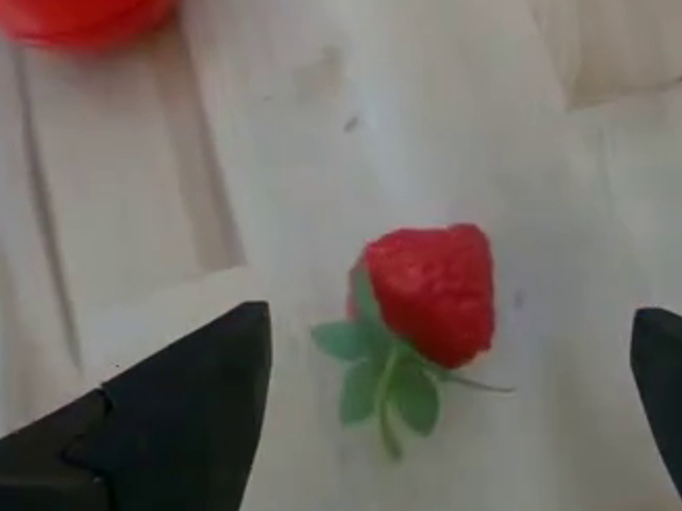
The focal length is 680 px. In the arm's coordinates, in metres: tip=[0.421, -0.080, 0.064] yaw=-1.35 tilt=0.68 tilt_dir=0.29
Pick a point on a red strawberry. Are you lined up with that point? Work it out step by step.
Red strawberry: pixel (428, 297)
Going straight down, the gripper lands at: (450, 352)
Offset right in the image ≈ -0.004 m
Offset up in the image ≈ 0.010 m
Image right, in the arm's axes = (cos(yaw), sin(yaw)) = (cos(-1.35), sin(-1.35)) = (0.219, -0.976)
Image up, in the arm's axes = (-sin(yaw), cos(yaw)) = (0.976, 0.219)
Move = offset right × image right + offset up × image up = -0.004 × (0.219, -0.976) + 0.010 × (0.976, 0.219) = (0.009, 0.006) m
Target = tip + move = (0.421, -0.080) + (0.009, 0.006) = (0.430, -0.074) m
Distance to move = √(0.009² + 0.006²) = 0.011 m
Lined up (within 0.02 m)? 0.011 < 0.02, so yes
